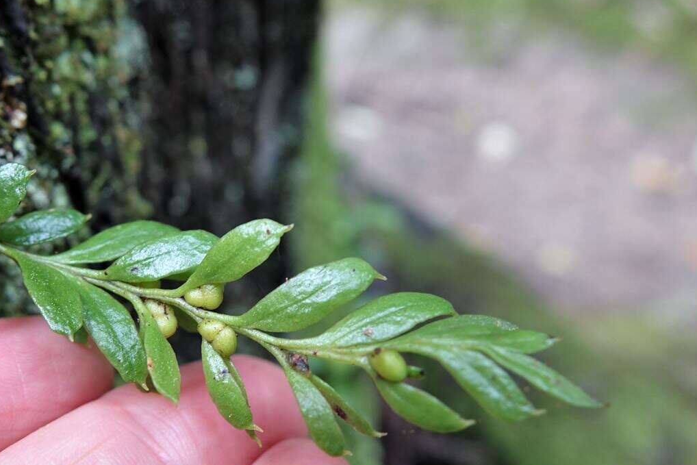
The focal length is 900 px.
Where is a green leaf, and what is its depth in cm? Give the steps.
Position in the image: (472, 335)
Opposite edges: (386, 344), (555, 340)
Size in the image = √((555 − 386)² + (344 − 340)²) = 169 px
Real size ≈ 1.8 cm
Distance = focal length × real size ÷ size in the image = 900 × 1.8 ÷ 169 = 9.6 cm
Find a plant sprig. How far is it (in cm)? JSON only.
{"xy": [196, 298], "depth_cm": 10.5}
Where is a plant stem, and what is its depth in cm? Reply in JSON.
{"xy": [110, 284], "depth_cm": 11.0}
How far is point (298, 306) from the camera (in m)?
0.10
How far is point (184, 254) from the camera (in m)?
0.11
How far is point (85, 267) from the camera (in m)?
0.11
